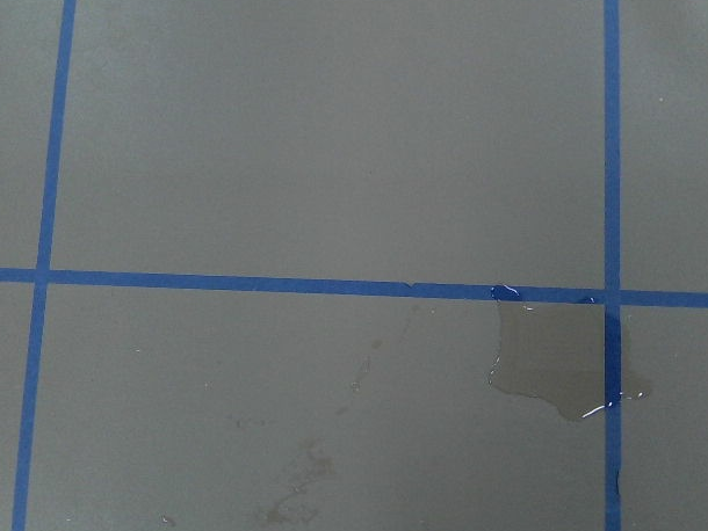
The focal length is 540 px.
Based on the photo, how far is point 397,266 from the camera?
369 millimetres

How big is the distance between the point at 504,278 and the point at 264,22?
252 millimetres

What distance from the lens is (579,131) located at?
368 millimetres

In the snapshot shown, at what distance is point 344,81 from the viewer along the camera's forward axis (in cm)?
38.6

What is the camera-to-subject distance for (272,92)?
0.39 meters

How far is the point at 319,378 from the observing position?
1.201 ft

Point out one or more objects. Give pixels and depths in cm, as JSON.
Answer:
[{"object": "small puddle", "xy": [558, 365], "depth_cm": 35.4}]

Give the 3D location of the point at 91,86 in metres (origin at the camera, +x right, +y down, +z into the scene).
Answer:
(-0.196, -0.133, 0.401)

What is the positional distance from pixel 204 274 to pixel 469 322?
18.7 cm

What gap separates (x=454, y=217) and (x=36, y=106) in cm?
32.0

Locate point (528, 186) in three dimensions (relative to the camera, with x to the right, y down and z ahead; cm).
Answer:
(11.9, -5.4, 36.8)

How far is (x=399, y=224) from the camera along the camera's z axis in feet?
1.22

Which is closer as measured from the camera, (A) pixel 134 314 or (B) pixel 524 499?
(B) pixel 524 499

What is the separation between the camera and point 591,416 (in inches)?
13.74

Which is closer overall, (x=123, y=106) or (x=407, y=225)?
(x=407, y=225)

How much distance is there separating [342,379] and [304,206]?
123 millimetres

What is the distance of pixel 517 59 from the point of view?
37.7cm
